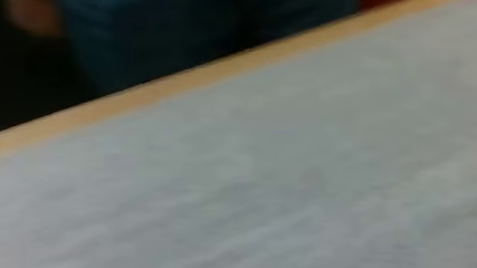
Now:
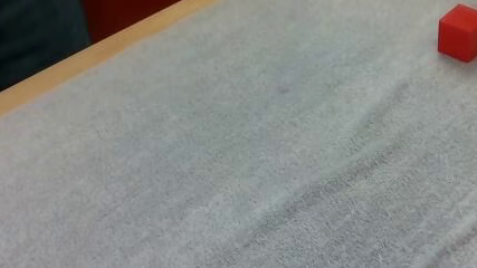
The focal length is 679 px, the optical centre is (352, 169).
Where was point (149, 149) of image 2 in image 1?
[397, 110]
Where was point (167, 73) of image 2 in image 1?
[428, 46]
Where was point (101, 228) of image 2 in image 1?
[340, 170]
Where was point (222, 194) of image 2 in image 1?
[456, 163]
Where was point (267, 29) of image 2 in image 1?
out of view
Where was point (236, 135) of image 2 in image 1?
out of view
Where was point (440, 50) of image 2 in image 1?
out of view
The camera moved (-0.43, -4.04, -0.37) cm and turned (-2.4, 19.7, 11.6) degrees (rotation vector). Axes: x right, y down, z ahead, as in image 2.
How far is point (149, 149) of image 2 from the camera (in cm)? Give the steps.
Same point in image 1: (397, 110)
Lens distortion: small
With the camera's turn undone = (397, 110) rotated by (2.4, -19.7, -11.6) degrees = (143, 94)
Parallax in y = 94 - 149 = -55 px
Pixels from centre = 94 - 169 = -75 px
Depth = (focal length * move down - pixels from centre * move ahead) / parallax = (679 * (-4.04) - (-75) * (-0.37)) / (-55) = (-2743.16 - 27.75) / (-55) = -2770.91 / (-55) = 50.4 cm
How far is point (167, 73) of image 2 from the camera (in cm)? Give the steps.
Same point in image 1: (428, 46)
Lens distortion: small
With the camera's turn undone = (428, 46) rotated by (2.4, -19.7, -11.6) degrees = (162, 23)
Parallax in y = 23 - 73 = -50 px
Pixels from centre = 23 - 169 = -146 px
Depth = (focal length * move down - pixels from centre * move ahead) / parallax = (679 * (-4.04) - (-146) * (-0.37)) / (-50) = (-2743.16 - 54.02) / (-50) = -2797.18 / (-50) = 55.9 cm
